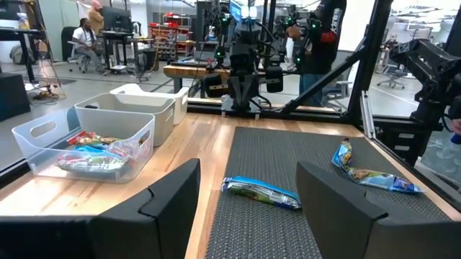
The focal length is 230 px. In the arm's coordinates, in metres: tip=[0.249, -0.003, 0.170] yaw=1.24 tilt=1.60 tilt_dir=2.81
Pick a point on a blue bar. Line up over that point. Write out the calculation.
Blue bar: at (261, 193)
Going straight down, the gripper lands: below the image
Error right in the image ≈ 0.044 m
Error up in the image ≈ 0.218 m
Image right, in the arm's axes = (cos(yaw), sin(yaw)) = (cos(1.24), sin(1.24)) = (0.325, 0.946)
Image up, in the arm's axes = (-sin(yaw), cos(yaw)) = (-0.946, 0.325)
Move = error right × image right + error up × image up = 0.044 × (0.325, 0.946) + 0.218 × (-0.946, 0.325) = (-0.192, 0.112) m
New position = tip + move = (0.249, -0.003) + (-0.192, 0.112) = (0.057, 0.109) m
Length of the move = √((-0.192)² + 0.112²) = 0.222 m
Lined up before moving (within 0.02 m)? 0.222 ≥ 0.02, so no
